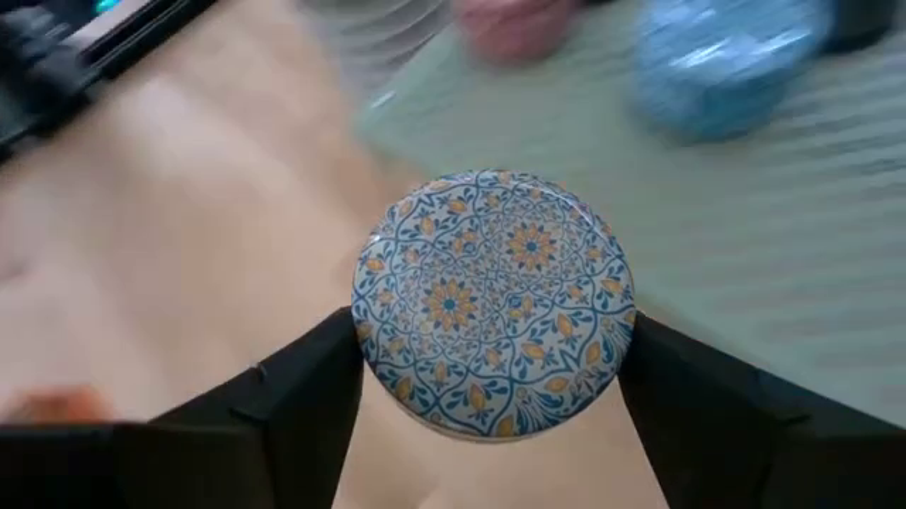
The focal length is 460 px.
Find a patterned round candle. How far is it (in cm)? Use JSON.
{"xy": [496, 306], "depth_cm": 10.0}
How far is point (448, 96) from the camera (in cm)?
24.8
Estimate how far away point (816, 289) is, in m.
0.159
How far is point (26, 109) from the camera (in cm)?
55.9
